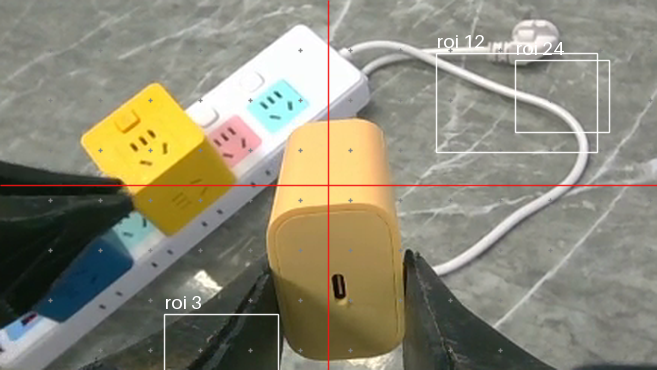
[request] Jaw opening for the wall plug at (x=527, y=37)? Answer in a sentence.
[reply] I'd say 2.9 cm.
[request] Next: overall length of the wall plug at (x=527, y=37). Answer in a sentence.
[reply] It's about 5.4 cm long.
